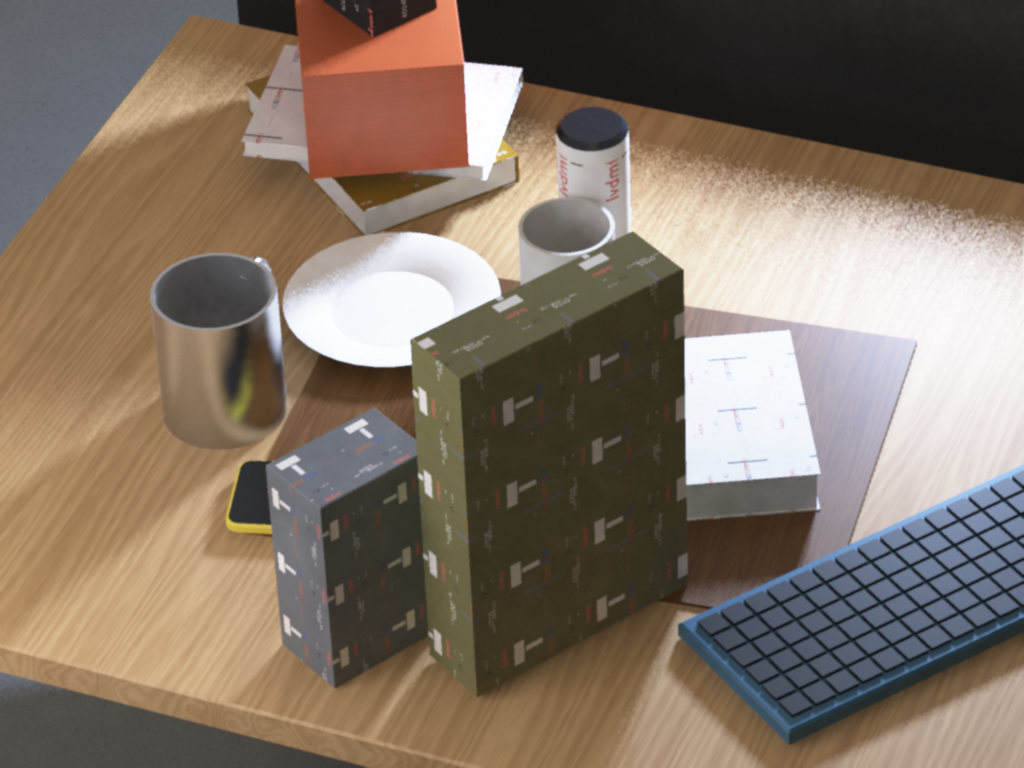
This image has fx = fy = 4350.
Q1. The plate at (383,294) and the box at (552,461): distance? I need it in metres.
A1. 0.45 m

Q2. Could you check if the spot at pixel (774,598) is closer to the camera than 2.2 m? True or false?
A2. false

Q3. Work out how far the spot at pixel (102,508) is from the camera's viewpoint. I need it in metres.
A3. 3.07 m

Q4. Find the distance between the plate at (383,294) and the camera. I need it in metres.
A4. 3.24 m

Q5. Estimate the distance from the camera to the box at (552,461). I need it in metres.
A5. 2.82 m

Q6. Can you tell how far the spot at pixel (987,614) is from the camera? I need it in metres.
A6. 2.93 m

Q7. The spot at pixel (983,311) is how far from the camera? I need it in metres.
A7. 3.21 m

